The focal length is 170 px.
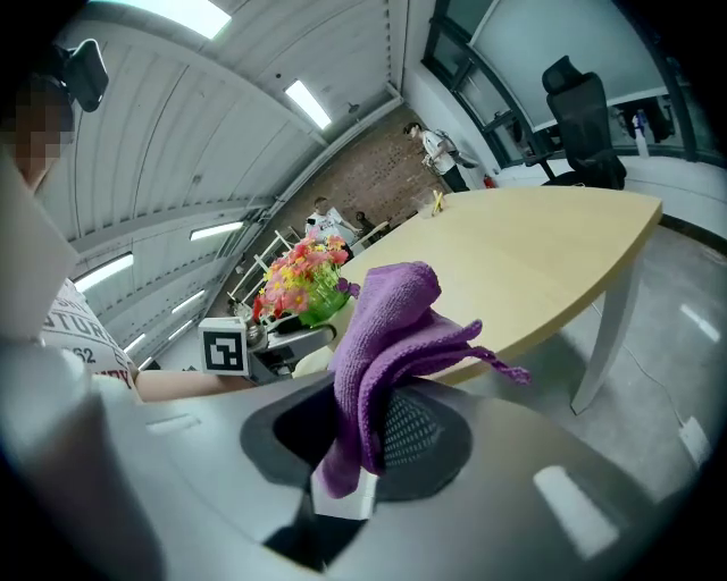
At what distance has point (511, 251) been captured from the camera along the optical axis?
21.1 cm

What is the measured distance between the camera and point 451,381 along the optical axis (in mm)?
156

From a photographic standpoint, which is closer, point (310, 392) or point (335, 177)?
point (310, 392)

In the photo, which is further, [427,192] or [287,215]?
[287,215]

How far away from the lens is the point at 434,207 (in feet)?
2.090

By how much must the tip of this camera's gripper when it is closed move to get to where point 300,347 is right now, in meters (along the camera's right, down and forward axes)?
(-0.068, 0.025, 0.102)

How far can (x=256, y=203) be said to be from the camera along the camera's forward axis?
3.299m

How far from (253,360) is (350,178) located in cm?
416.7

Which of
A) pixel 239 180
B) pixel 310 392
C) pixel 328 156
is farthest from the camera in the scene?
pixel 328 156

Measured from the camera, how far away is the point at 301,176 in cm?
326.9

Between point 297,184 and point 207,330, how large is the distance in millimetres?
4209

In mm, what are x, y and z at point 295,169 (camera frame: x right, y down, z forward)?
(-1466, -2767, 3437)

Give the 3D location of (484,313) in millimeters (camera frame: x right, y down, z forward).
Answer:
(149, 31, 175)

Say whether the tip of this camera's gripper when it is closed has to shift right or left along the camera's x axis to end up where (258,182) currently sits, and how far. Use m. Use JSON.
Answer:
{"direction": "left", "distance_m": 2.045}

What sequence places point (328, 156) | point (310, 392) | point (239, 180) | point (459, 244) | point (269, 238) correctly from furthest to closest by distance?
point (269, 238) > point (328, 156) > point (239, 180) > point (459, 244) > point (310, 392)

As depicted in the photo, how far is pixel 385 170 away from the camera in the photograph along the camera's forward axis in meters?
3.284

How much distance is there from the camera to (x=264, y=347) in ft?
0.647

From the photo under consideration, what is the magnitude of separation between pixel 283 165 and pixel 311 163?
59.8 centimetres

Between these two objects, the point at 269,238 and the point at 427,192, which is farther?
the point at 269,238

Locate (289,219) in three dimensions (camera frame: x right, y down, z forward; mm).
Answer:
(-1804, -1765, 4123)

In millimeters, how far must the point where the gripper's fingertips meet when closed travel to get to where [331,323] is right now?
127

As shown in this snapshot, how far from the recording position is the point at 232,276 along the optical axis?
4.557 metres

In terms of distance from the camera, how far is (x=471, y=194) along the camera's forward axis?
558mm

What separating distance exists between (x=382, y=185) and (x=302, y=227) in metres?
2.197

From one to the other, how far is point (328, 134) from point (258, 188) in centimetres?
189.7

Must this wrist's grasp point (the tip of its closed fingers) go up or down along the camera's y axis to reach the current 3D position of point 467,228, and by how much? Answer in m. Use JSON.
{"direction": "up", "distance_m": 0.200}

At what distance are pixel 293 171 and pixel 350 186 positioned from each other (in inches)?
56.04
